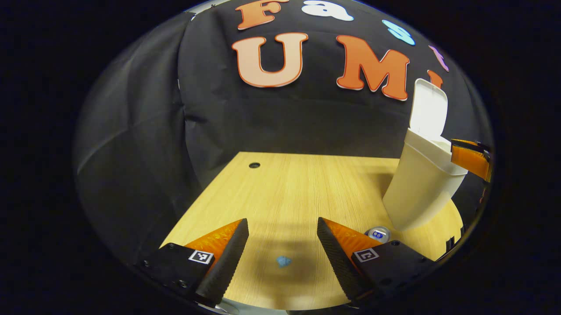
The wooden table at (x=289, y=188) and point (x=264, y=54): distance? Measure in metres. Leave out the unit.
0.58

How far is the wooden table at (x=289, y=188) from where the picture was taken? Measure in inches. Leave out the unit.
16

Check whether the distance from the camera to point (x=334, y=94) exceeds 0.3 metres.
yes

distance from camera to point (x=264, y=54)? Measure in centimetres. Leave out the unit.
40

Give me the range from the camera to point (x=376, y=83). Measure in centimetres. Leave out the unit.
38

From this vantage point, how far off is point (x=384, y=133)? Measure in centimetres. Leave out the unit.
51

